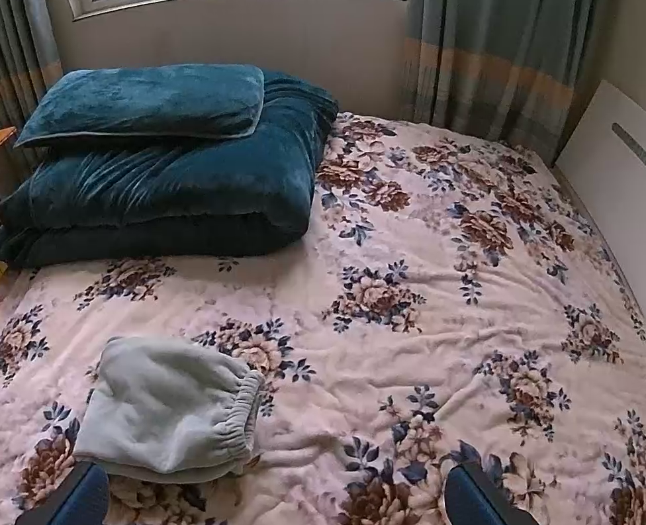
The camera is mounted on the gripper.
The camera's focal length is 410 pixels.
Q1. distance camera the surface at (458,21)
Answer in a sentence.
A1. The z-distance from the camera to the surface at (458,21) is 130.7 cm.

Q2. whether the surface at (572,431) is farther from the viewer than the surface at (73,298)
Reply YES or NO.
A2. NO

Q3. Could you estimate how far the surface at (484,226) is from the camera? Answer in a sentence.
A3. The picture puts the surface at (484,226) at a depth of 107.9 cm.

